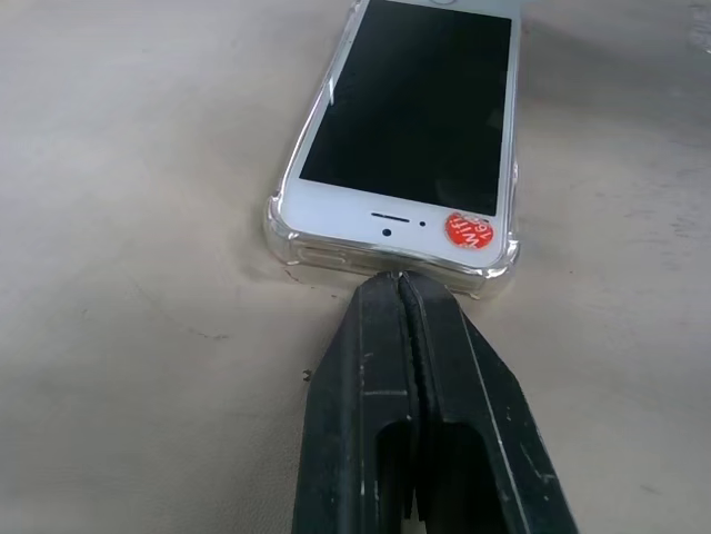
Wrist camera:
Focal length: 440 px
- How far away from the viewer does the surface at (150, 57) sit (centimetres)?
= 14.5
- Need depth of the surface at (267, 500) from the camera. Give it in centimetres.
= 8.0
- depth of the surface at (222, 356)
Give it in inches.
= 3.8
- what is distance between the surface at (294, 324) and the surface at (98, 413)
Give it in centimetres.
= 4.4
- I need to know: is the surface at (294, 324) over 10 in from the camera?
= no
